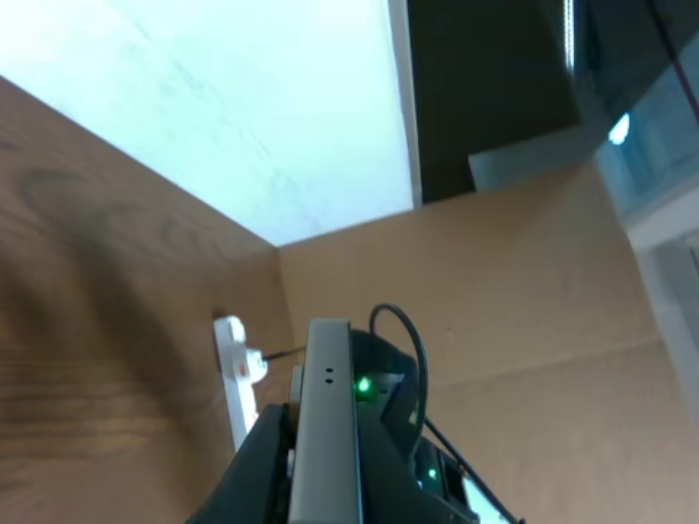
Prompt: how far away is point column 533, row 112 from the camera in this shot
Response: Close to 37.5 inches.

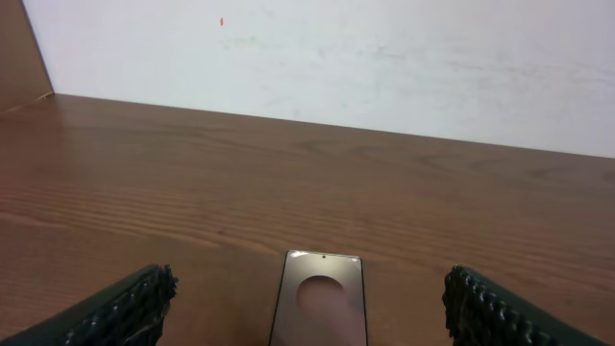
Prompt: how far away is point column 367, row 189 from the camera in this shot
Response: Close to 17.1 inches.

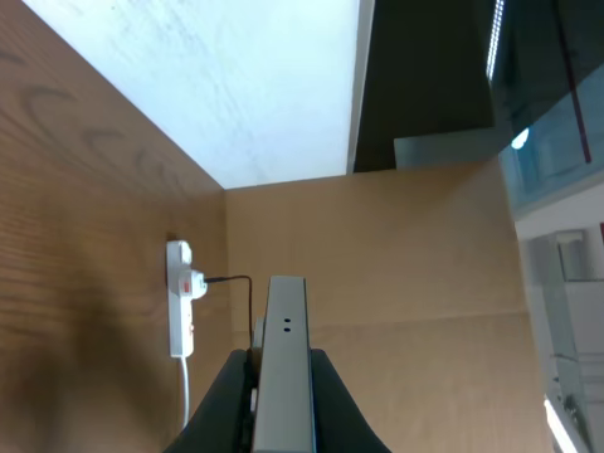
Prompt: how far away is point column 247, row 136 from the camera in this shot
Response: Close to 33.2 inches.

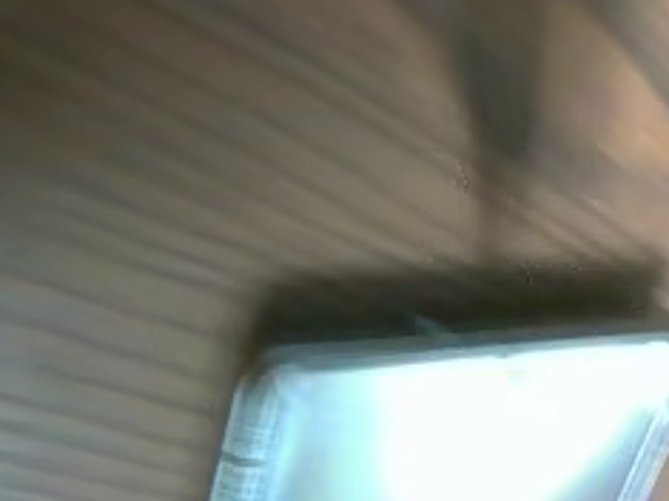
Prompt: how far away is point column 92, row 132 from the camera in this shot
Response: Close to 3.4 inches.

